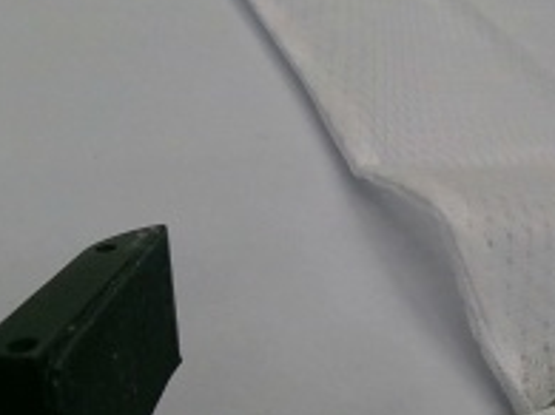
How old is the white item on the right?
The photo doesn't show how old it is, so I can't tell.

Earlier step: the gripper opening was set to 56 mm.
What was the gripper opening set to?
56 mm

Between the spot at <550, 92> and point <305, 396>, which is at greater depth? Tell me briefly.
Farther: the spot at <550, 92>

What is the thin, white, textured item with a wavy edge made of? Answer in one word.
Fabric

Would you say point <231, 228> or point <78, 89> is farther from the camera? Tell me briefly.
Farther: point <78, 89>

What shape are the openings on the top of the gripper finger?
Small and round

